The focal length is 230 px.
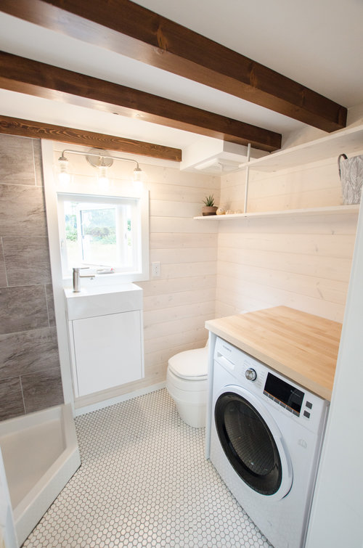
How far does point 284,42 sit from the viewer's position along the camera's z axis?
2.81 feet

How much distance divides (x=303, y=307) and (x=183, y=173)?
1487 millimetres

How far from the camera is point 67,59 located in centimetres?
95

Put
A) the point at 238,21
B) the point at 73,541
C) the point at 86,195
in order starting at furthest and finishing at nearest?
the point at 86,195
the point at 73,541
the point at 238,21

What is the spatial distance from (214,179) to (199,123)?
0.96m

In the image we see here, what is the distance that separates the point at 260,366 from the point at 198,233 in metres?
1.46

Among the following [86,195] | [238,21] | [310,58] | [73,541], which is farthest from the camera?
[86,195]

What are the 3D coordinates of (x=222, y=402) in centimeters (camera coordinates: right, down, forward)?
(23, 73, 132)

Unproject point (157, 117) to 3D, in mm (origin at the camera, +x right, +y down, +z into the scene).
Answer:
(-125, -827, 1235)

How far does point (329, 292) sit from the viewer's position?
57.4 inches

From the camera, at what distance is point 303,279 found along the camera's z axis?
1.59m

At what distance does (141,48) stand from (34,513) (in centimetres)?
214

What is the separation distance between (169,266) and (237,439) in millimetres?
1386

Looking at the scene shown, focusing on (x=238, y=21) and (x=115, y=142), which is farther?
(x=115, y=142)

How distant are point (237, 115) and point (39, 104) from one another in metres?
1.12

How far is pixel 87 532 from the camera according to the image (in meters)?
1.21

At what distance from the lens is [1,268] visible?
5.16 ft

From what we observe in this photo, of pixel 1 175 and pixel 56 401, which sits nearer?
pixel 1 175

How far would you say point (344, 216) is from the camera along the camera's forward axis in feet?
4.41

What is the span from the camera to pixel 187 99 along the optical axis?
1.23 m

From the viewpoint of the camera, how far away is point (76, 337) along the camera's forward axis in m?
1.58

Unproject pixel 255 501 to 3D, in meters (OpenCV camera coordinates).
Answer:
(0.37, 1.14, 1.17)

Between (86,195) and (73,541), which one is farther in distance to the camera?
(86,195)
